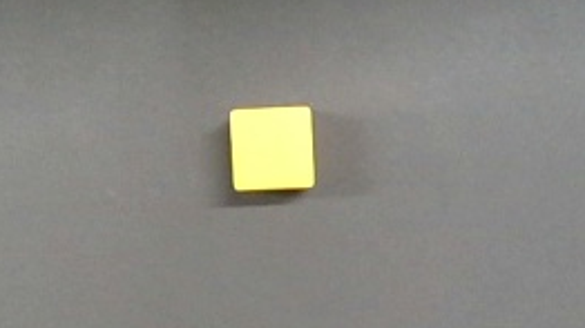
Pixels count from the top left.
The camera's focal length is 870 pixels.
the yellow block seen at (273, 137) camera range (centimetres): 53.0
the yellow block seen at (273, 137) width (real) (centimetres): 4.9
